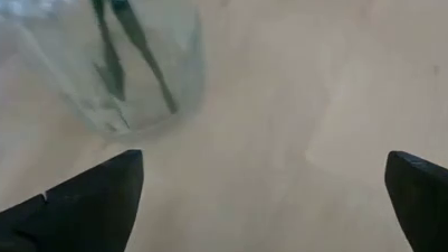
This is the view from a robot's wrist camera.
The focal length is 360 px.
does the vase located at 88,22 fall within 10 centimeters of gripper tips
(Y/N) Y.
